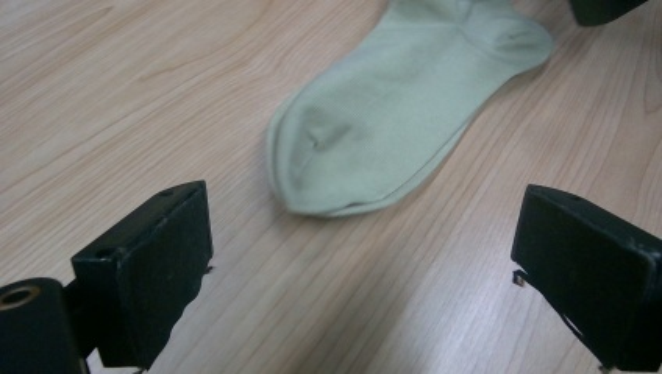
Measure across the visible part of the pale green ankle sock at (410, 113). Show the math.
Physical size ≈ 7.6 cm
Endpoints: (351, 51), (447, 151)
Apparent size = √((447 - 351)² + (151 - 51)²) = 139 px
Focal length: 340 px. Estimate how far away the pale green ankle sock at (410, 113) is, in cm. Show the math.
Distance = focal length · physical size / apparent size = 340 · 7.6 / 139 = 18.6 cm
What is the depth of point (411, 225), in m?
0.153
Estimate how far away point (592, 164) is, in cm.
17.3
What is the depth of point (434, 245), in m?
0.150
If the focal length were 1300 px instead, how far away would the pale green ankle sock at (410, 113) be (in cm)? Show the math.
Distance = focal length · physical size / apparent size = 1300 · 7.6 / 139 = 71.1 cm
